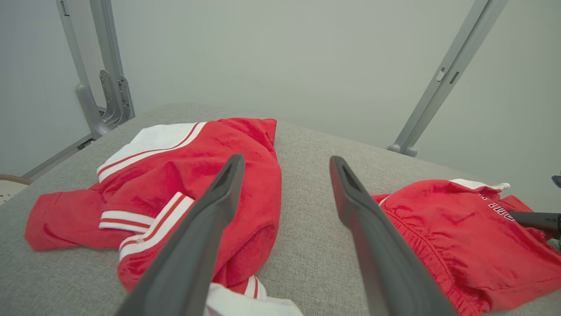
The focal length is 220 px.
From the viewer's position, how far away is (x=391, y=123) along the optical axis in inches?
25.46

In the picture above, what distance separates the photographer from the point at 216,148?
25.3cm

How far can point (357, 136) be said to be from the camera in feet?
2.256

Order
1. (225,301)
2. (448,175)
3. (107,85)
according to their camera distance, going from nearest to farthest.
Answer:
1. (225,301)
2. (448,175)
3. (107,85)

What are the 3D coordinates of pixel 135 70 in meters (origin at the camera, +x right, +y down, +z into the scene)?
(-0.471, -0.264, 0.679)

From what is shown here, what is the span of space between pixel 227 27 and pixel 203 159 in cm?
50.4

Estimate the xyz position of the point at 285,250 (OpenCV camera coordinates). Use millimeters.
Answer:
(5, 93, 197)

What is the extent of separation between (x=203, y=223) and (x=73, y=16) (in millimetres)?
774

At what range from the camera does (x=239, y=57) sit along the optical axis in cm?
60.8

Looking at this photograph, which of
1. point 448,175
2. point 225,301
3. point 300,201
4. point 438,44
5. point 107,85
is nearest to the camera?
point 225,301

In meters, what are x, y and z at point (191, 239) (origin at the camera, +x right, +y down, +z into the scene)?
(-0.026, 0.026, 0.062)

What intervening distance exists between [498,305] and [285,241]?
0.180m

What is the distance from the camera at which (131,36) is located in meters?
0.620

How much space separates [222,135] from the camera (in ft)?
0.864

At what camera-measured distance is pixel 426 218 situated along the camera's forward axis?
0.739ft

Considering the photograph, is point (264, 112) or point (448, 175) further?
point (264, 112)

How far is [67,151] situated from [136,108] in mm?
249

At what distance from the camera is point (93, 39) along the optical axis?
22.91 inches

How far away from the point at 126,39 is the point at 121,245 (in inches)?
28.58

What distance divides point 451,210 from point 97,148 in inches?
18.38

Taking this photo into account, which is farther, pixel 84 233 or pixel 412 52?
pixel 412 52

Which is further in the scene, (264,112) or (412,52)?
(264,112)

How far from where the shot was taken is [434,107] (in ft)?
1.971
